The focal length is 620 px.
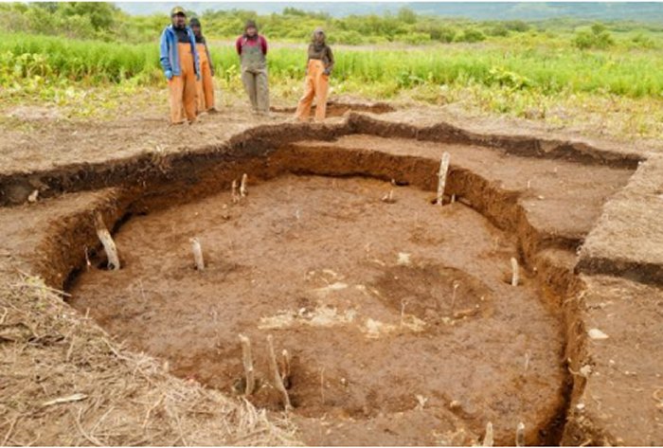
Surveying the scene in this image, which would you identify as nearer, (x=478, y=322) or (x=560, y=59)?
(x=478, y=322)

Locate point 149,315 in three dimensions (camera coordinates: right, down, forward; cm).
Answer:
(-150, 75, 507)

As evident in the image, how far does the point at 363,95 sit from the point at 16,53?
23.3ft

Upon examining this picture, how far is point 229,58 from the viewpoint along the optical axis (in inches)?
557

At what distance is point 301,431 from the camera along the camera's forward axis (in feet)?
10.9

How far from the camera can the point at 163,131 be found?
7883mm

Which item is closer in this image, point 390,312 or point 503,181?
point 390,312

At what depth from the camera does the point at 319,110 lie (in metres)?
9.91

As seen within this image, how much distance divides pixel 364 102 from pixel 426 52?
360 inches

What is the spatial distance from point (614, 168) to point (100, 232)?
5.99 meters

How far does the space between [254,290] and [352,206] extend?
7.80 ft

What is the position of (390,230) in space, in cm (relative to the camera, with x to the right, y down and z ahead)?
(65, 7, 677)

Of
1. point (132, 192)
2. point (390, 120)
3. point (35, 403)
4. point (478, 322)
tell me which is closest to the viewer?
point (35, 403)

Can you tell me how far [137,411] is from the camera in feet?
10.1

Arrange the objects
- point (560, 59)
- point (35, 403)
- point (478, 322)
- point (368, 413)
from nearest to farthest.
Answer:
point (35, 403) < point (368, 413) < point (478, 322) < point (560, 59)

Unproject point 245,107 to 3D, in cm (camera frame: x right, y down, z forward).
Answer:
(-152, -206, 1095)

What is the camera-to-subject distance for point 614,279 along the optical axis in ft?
15.1

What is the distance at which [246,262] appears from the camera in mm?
5941

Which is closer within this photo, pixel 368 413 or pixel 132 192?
pixel 368 413

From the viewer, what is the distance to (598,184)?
700cm

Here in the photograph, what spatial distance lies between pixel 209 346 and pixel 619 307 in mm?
2955

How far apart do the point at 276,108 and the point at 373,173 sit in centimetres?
364

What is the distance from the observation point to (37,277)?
451 cm
